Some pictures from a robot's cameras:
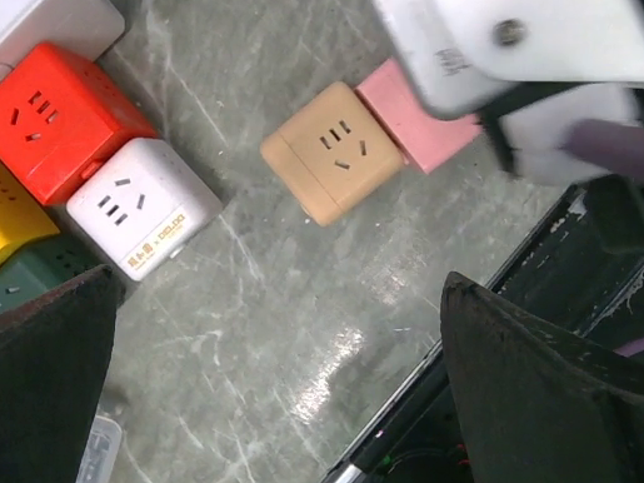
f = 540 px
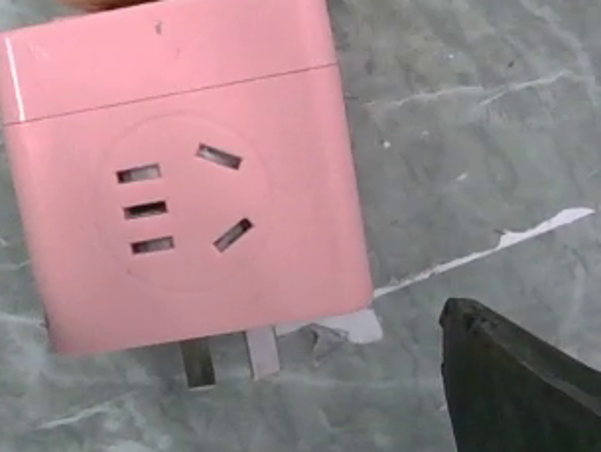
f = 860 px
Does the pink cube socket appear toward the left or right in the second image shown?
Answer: left
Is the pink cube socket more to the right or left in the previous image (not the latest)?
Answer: right
